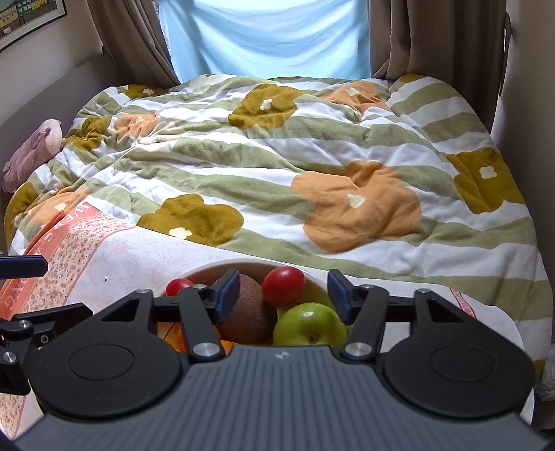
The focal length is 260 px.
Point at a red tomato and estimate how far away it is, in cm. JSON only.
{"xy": [282, 286], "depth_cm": 18.3}
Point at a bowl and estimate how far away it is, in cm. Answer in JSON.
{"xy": [214, 269], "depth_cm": 21.8}
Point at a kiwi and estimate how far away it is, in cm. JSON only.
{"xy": [246, 319], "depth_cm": 18.1}
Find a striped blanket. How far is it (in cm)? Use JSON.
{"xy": [278, 155], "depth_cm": 66.8}
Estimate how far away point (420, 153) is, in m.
0.549
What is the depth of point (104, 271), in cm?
27.2
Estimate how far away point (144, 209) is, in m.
0.624
